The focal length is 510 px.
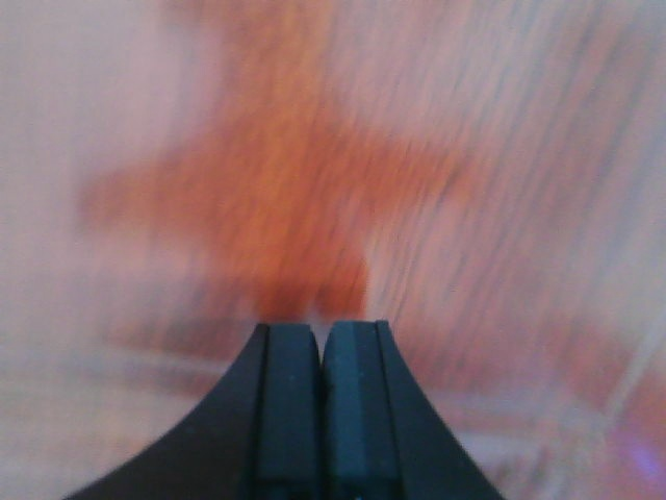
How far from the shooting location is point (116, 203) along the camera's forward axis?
0.354 feet

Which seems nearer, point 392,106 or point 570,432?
point 392,106

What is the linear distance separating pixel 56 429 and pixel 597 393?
13.7 cm

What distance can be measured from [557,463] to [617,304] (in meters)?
0.05

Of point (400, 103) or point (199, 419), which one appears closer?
point (199, 419)

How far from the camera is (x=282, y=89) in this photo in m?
0.10

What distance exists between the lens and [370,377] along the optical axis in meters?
0.09

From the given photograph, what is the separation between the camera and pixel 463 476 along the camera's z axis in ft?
0.22

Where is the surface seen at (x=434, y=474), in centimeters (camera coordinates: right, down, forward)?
(1.5, 3.2, 6.7)

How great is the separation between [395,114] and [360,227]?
26 mm

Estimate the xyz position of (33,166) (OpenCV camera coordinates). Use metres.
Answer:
(-0.057, -0.012, 0.103)

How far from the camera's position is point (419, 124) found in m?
0.11

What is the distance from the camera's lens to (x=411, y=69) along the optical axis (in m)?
0.10

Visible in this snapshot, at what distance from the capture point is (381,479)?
2.74 inches

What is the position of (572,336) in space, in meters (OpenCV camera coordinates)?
(0.062, 0.027, 0.128)

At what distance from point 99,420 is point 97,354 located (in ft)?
0.06

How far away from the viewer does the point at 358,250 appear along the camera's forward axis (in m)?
0.12

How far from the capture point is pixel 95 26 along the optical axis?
94mm

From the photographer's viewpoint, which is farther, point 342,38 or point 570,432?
point 570,432

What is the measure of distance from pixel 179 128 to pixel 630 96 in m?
0.09

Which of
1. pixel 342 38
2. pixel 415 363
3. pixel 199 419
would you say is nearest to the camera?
pixel 199 419

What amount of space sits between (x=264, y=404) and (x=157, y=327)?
1.92 inches

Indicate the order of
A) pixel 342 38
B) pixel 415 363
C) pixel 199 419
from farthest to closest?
pixel 415 363 → pixel 342 38 → pixel 199 419
